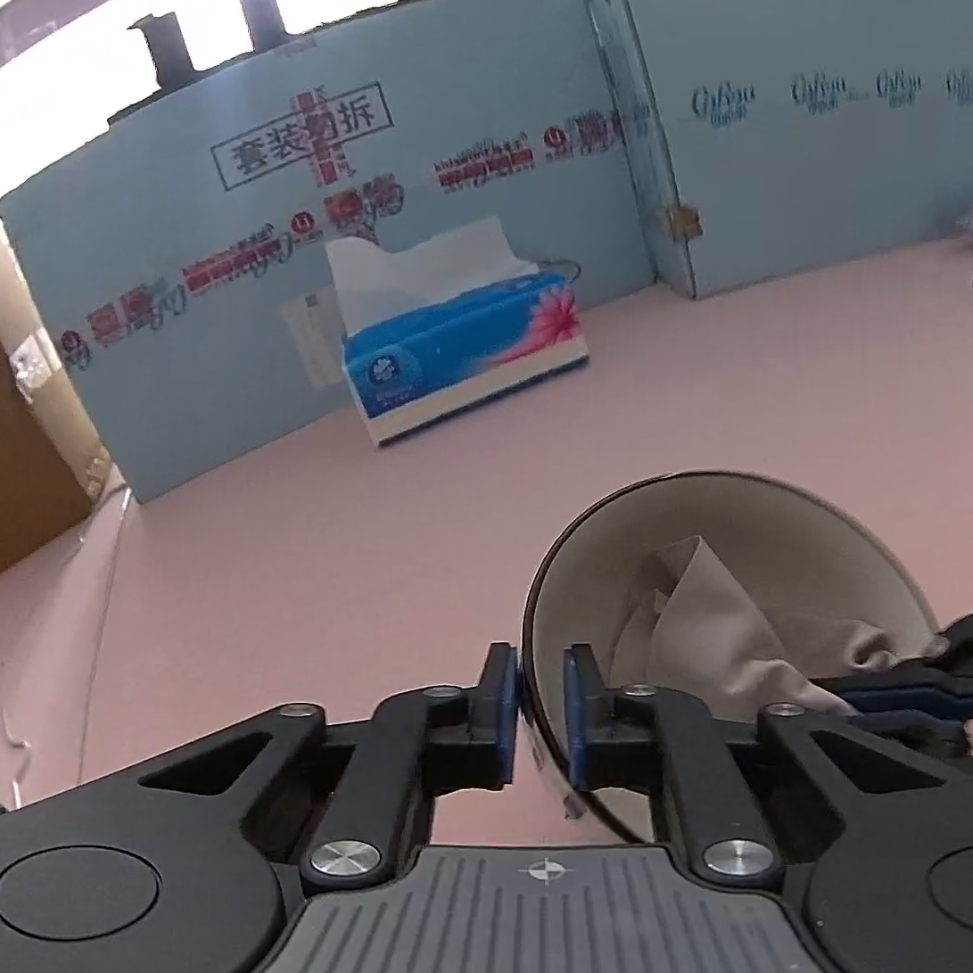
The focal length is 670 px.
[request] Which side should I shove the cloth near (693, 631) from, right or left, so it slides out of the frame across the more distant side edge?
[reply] right
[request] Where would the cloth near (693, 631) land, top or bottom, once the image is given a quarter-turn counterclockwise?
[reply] top
